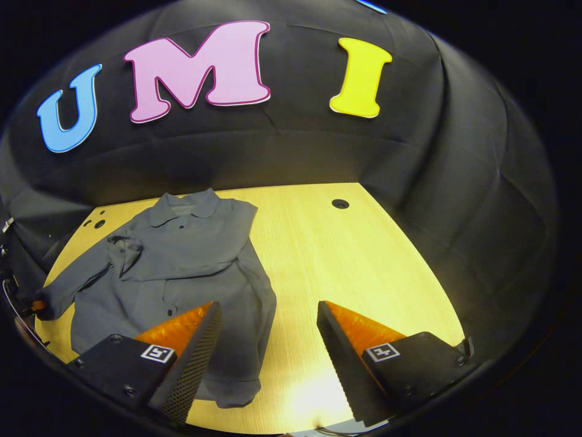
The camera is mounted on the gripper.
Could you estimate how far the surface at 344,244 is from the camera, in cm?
roughly 44.8 centimetres

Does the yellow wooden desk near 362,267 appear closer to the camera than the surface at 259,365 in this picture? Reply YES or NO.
NO

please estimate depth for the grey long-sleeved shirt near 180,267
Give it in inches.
roughly 13.9 inches

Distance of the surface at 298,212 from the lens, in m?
roughly 0.549 metres

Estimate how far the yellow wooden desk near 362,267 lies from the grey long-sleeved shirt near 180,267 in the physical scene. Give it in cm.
roughly 39.1 centimetres

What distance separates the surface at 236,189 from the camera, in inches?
roughly 25.3 inches

